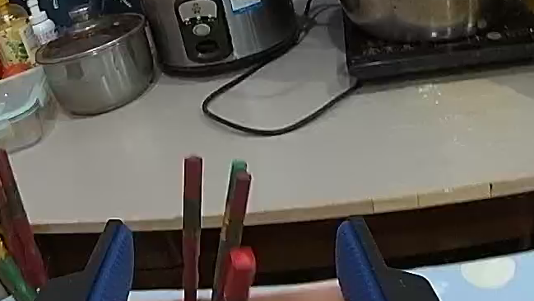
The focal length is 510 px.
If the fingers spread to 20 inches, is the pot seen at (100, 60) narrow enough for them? yes
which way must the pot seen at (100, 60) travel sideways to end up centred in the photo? right
